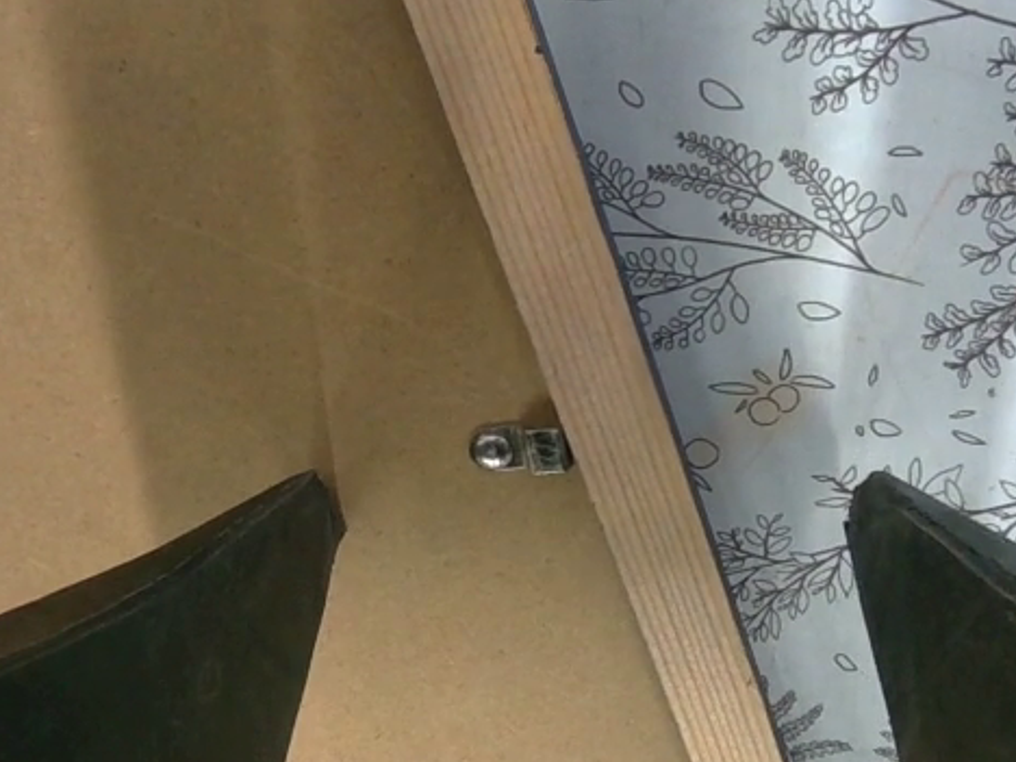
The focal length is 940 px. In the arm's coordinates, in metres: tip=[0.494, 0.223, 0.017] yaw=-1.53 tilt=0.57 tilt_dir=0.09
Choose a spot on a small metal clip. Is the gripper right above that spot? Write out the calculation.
Small metal clip: at (511, 446)
Where the gripper would land: (587, 495)
Gap right in the image ≈ -0.012 m
Gap up in the image ≈ 0.005 m
Image right, in the arm's axes = (cos(yaw), sin(yaw)) = (cos(-1.53), sin(-1.53)) = (0.041, -0.999)
Image up, in the arm's axes = (-sin(yaw), cos(yaw)) = (0.999, 0.041)
Move = gap right × image right + gap up × image up = -0.012 × (0.041, -0.999) + 0.005 × (0.999, 0.041) = (0.005, 0.012) m
Goal = tip + move = (0.494, 0.223) + (0.005, 0.012) = (0.499, 0.235) m
Distance to move = √(0.005² + 0.012²) = 0.013 m
Lined up (within 0.02 m)? 0.013 < 0.02, so yes
